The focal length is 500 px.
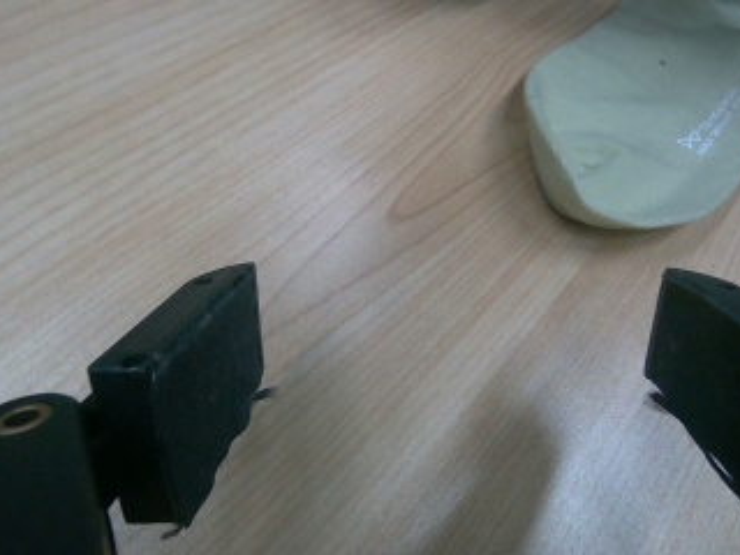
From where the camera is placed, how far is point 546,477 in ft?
0.350

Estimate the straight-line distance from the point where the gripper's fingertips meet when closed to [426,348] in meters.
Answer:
0.013

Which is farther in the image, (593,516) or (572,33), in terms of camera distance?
(572,33)

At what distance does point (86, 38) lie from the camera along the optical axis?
15.8 centimetres

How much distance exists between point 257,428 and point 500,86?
135mm

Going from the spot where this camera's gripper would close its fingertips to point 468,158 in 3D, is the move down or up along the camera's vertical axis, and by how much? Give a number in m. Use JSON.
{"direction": "up", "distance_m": 0.044}

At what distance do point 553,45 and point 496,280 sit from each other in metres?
0.113

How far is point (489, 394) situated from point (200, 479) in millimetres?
67

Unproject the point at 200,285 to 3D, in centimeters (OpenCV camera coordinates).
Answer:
(-2.8, 0.1, 8.6)

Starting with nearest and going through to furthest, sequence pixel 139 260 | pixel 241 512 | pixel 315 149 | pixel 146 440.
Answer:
pixel 146 440 → pixel 241 512 → pixel 139 260 → pixel 315 149

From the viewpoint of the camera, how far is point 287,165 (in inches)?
5.60

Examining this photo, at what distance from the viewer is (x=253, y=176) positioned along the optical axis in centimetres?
13.9

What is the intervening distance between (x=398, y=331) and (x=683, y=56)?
0.171 meters

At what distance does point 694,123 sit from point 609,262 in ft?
0.250

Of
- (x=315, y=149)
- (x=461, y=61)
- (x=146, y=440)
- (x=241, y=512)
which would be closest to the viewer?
(x=146, y=440)

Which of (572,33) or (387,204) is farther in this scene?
(572,33)

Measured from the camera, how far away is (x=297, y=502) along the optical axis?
100mm

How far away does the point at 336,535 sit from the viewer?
0.321ft

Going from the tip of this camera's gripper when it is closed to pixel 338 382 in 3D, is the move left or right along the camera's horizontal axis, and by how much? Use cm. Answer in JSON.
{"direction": "left", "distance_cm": 2.5}

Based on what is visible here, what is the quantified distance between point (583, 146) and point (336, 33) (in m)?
0.092

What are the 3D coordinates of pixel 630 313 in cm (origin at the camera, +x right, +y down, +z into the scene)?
(7.0, 1.0, 13.0)

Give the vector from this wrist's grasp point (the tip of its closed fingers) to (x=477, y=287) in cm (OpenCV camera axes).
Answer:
(0.9, -0.5, 1.7)

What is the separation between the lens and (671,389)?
8.6 cm

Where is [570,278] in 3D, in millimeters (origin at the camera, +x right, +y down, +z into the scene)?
(55, 0, 134)

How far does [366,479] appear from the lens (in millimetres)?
103

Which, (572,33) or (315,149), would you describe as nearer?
(315,149)

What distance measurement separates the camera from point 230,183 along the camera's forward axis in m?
0.137
